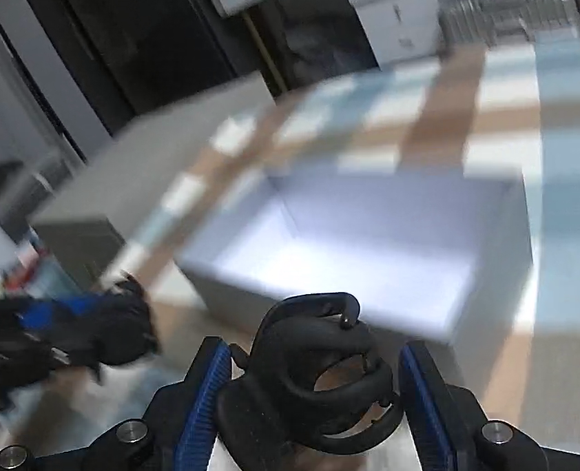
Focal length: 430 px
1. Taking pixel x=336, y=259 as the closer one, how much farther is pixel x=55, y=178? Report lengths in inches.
53.3 in
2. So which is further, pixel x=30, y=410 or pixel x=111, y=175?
pixel x=111, y=175
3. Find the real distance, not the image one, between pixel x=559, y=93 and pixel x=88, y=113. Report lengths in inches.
120.9 in
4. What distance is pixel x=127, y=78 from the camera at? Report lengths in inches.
93.5 in
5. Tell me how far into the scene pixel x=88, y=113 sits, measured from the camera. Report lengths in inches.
108.4 in
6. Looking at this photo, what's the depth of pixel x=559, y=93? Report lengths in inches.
12.7 in
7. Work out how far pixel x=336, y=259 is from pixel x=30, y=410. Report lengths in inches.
12.5 in
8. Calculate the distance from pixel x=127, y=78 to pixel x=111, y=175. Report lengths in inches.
82.7 in
